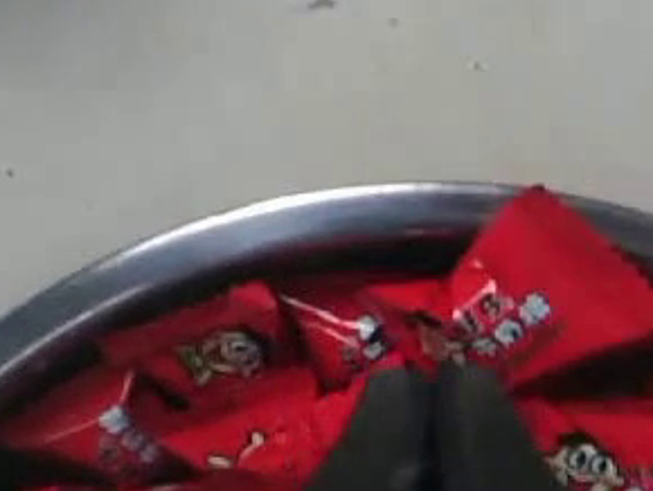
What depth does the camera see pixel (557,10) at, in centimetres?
approx. 20.7 centimetres
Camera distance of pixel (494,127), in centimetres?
approx. 21.0 centimetres
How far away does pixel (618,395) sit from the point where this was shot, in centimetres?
approx. 18.6 centimetres
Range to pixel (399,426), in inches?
approx. 4.0 inches
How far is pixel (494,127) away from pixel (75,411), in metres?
approx. 0.090 metres
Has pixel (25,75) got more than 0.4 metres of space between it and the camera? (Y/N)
N
